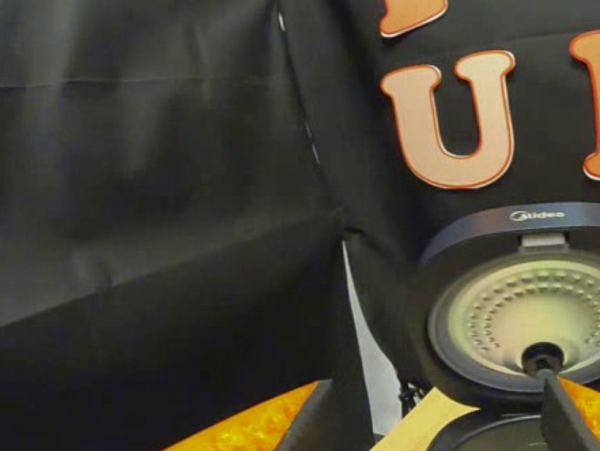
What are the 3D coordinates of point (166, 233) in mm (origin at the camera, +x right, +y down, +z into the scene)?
(-260, 19, 814)

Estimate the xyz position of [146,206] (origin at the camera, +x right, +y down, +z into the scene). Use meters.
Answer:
(-0.297, -0.037, 0.794)

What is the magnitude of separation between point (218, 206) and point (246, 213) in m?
0.08

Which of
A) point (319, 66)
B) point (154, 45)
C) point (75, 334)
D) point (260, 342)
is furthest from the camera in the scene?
point (319, 66)

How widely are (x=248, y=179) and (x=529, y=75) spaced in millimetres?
669

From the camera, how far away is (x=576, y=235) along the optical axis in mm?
256

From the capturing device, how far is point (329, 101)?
1168 mm

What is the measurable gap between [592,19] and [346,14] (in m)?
0.69

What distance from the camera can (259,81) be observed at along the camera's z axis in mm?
1100

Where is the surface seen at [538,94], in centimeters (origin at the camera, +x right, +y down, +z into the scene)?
(45.2, -29.5, 71.8)

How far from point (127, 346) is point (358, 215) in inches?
29.18

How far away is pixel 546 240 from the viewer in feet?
0.89

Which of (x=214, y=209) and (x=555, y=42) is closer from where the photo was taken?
(x=555, y=42)

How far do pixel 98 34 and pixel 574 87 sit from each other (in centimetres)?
95.6

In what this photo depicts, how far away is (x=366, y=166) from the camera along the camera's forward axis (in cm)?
116.0

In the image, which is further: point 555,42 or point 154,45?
point 154,45

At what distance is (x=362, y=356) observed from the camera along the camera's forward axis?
134.7 cm

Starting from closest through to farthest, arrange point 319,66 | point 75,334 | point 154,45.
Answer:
1. point 75,334
2. point 154,45
3. point 319,66

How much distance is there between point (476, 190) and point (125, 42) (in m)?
0.85

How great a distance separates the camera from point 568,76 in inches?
25.95

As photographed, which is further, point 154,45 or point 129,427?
point 154,45

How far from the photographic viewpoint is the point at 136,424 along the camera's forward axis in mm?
710

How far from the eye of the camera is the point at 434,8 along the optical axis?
2.806 feet
